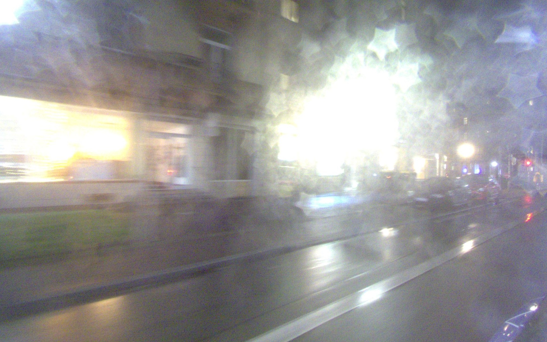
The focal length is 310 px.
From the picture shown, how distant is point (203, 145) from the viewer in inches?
494

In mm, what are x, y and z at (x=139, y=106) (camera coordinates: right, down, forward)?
(-4809, -2216, 10932)

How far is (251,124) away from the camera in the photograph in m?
14.2

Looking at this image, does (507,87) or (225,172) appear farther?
(507,87)

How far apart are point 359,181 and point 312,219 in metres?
11.7

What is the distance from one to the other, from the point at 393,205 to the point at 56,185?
1225 centimetres

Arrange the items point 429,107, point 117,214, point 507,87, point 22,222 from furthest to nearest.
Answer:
point 507,87, point 429,107, point 117,214, point 22,222

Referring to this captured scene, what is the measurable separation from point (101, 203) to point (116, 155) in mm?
3646

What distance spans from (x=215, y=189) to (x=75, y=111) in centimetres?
581

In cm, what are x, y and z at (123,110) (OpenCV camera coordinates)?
(-524, -204, 1064)

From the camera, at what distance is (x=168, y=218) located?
7948 mm

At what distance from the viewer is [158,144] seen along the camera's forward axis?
16763 millimetres

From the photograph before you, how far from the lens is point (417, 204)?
13.6 meters

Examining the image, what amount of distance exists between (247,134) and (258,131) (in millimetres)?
530

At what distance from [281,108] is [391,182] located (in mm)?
9356

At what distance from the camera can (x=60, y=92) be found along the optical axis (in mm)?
9402

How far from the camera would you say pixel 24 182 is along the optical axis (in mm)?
8908

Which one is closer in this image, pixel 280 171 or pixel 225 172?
pixel 280 171

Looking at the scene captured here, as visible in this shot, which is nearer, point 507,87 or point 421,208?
point 421,208

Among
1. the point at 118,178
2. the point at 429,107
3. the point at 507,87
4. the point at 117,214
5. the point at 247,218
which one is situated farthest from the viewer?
the point at 507,87

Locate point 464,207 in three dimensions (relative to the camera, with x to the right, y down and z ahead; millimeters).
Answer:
(8858, 1620, 14340)

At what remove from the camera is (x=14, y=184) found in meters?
8.76

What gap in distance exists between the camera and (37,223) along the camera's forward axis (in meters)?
5.95
